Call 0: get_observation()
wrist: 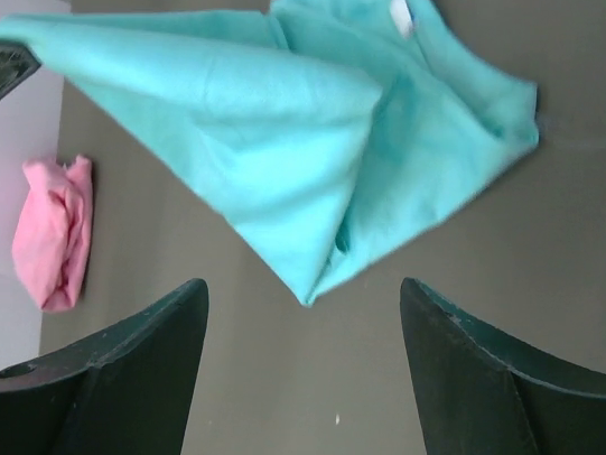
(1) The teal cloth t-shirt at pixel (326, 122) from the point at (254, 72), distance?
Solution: 0.043 metres
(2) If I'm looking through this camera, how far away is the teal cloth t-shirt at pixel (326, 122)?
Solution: 0.225 metres
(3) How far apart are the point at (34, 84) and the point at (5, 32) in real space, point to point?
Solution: 0.547 metres
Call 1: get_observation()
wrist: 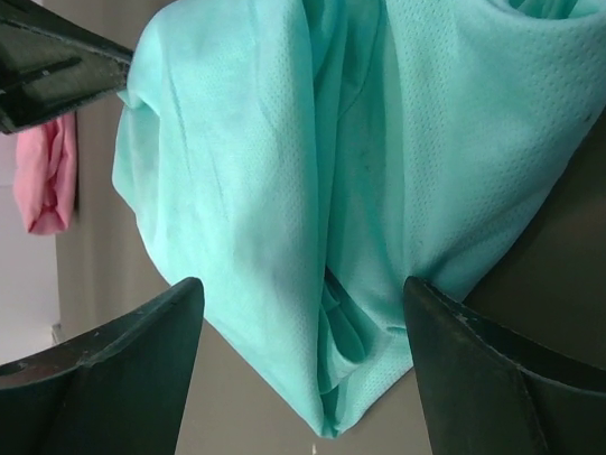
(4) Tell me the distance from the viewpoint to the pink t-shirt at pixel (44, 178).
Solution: 0.490 metres
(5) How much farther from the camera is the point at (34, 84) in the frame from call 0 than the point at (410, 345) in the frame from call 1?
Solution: 0.548 metres
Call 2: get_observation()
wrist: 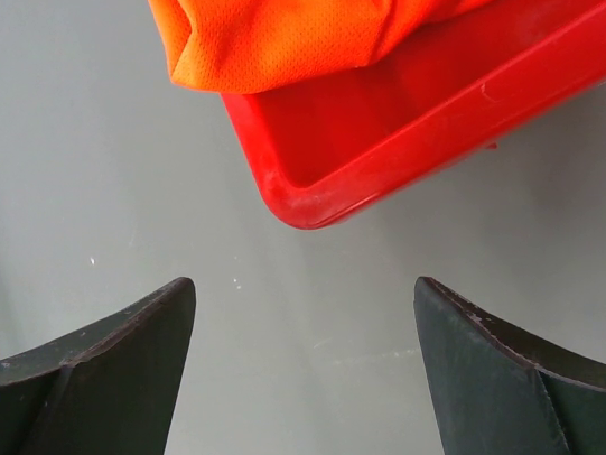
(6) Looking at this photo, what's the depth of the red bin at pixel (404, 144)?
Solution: 0.113 metres
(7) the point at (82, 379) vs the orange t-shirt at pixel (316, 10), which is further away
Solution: the orange t-shirt at pixel (316, 10)
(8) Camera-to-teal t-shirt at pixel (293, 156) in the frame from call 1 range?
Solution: 0.141 metres
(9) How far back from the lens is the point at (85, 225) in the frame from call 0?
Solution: 0.577 metres
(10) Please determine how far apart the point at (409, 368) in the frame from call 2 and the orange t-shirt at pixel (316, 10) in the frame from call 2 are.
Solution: 0.161 metres
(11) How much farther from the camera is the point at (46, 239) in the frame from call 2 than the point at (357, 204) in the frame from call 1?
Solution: 0.289 metres
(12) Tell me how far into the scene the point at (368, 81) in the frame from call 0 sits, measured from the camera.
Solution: 0.218 metres
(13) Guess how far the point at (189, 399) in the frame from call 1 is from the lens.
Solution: 0.323 metres
